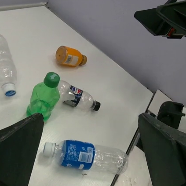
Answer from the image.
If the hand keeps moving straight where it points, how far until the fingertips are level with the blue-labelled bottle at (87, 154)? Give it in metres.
0.060

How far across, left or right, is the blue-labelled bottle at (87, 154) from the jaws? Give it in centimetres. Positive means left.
1.6

